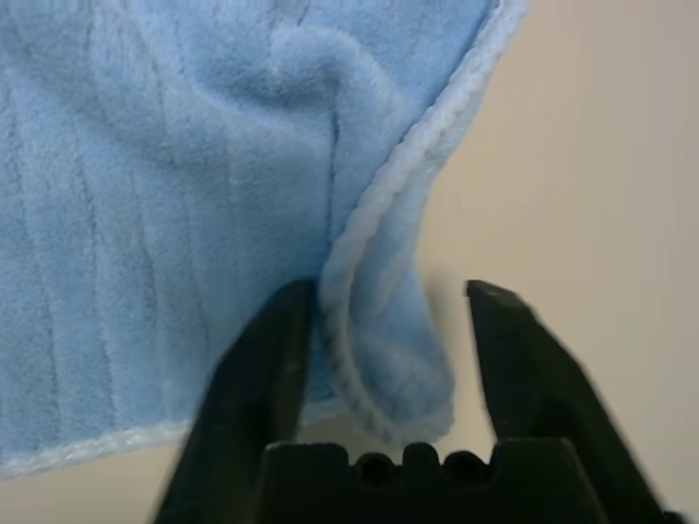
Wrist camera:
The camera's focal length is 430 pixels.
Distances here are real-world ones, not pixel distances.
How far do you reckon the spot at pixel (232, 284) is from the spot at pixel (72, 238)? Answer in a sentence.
Measured point to point, the spot at pixel (232, 284) and the spot at pixel (72, 238) are 42mm apart.
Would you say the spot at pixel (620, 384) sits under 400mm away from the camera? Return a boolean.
True
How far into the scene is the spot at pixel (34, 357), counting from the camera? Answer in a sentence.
Looking through the camera, the spot at pixel (34, 357) is about 110mm away.
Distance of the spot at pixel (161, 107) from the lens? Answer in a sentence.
Seen from the camera, the spot at pixel (161, 107) lies at a depth of 110mm.
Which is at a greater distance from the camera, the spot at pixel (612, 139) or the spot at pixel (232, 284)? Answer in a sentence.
Of the two, the spot at pixel (612, 139) and the spot at pixel (232, 284), the farther is the spot at pixel (612, 139).
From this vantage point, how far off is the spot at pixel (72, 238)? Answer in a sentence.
The range from the camera to the spot at pixel (72, 238) is 108mm.
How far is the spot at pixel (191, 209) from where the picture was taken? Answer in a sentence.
By my estimate, the spot at pixel (191, 209) is 117mm from the camera.
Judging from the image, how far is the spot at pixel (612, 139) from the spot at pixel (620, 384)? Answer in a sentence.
As the crow flies, the spot at pixel (612, 139) to the spot at pixel (620, 384) is 122mm.
